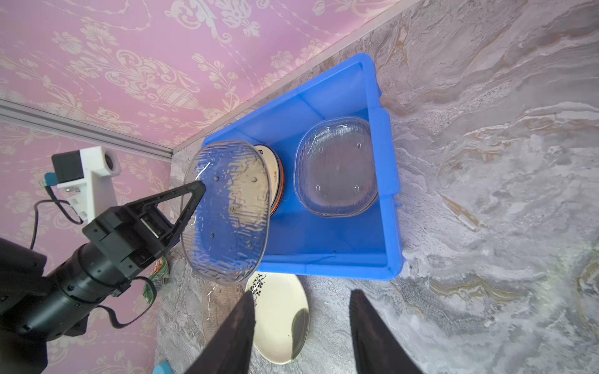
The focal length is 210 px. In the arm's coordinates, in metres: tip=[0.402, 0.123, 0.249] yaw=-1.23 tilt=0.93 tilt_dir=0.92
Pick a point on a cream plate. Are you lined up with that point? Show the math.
Cream plate: pixel (277, 290)
Going straight down, the gripper lands at: (383, 270)
Error right in the picture: about -0.220 m
Error up in the picture: about -0.054 m
Picture right, in the arm's axes = (cos(yaw), sin(yaw)) = (cos(-1.23), sin(-1.23)) = (0.334, -0.942)
Picture up, in the arm's axes = (-sin(yaw), cos(yaw)) = (0.942, 0.334)
Move = error right * picture right + error up * picture up = -0.220 * (0.334, -0.942) + (-0.054) * (0.942, 0.334) = (-0.124, 0.189) m
Target = tip + move = (0.402, 0.123) + (-0.124, 0.189) = (0.278, 0.312) m
Length of the move = sqrt((-0.124)^2 + 0.189^2) = 0.226 m
Lined up (within 0.02 m)? 0.226 >= 0.02, so no
